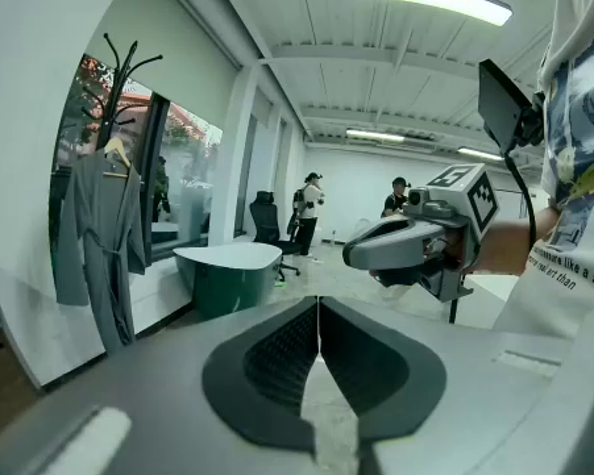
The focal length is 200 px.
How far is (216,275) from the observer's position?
4.100 feet

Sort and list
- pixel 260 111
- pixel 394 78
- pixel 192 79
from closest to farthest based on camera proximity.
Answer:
pixel 192 79, pixel 394 78, pixel 260 111

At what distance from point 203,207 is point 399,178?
264.5cm

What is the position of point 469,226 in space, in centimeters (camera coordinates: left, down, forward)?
(-19.2, -0.5, 17.6)

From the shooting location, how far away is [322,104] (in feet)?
9.867

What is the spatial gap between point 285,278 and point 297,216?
1056 mm

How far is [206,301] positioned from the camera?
4.483 feet

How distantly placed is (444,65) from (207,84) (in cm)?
245.2

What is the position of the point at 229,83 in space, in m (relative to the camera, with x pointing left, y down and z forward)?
(0.776, -1.626, 1.715)

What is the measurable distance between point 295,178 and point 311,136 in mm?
1085

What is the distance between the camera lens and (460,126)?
260.1cm

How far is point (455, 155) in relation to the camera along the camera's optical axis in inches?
139.77

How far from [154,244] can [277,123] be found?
235.2 cm

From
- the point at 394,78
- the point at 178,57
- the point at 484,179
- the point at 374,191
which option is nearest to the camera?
the point at 484,179

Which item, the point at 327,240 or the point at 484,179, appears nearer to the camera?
the point at 484,179

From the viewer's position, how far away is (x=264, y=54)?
1.620m

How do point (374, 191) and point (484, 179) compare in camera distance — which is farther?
point (374, 191)

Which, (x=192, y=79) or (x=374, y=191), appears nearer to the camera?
(x=192, y=79)

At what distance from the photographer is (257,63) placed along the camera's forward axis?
1.767 meters

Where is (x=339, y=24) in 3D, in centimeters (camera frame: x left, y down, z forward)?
(-35.6, -202.3, 120.9)

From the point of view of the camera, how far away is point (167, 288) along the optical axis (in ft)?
4.641

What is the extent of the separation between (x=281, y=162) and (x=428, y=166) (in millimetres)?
3414

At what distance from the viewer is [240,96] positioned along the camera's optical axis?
1795mm
